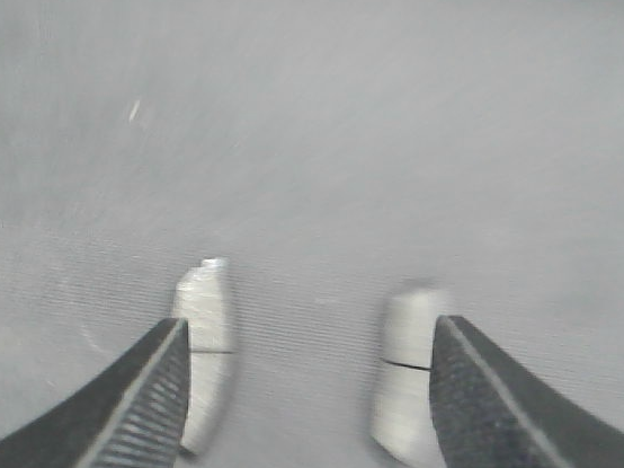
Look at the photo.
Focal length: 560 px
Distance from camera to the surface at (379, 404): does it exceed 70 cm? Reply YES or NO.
NO

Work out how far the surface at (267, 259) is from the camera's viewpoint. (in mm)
358

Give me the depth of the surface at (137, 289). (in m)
0.348

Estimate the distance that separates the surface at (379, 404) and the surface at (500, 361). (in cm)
24.0

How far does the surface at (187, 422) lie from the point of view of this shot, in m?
0.324

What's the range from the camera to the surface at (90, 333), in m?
0.339

